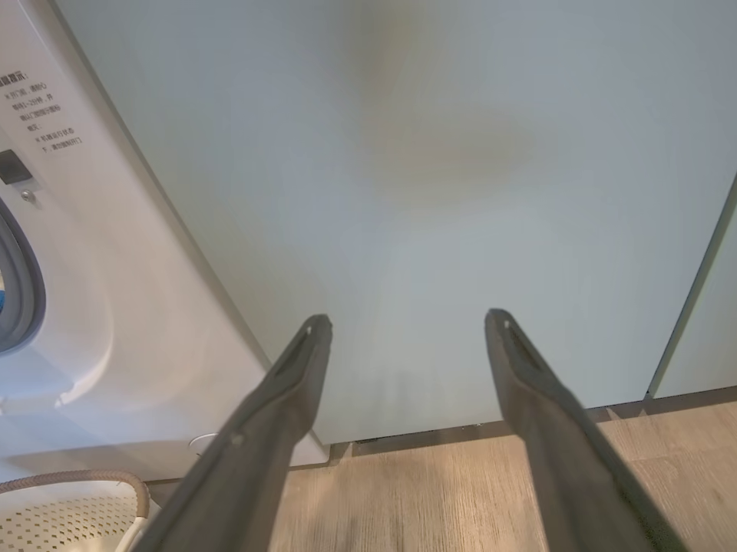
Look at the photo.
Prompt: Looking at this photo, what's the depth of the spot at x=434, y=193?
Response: 26.6 cm

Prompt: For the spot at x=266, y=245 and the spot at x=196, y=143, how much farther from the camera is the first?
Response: 5.0 cm

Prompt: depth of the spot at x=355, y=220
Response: 28.1 cm

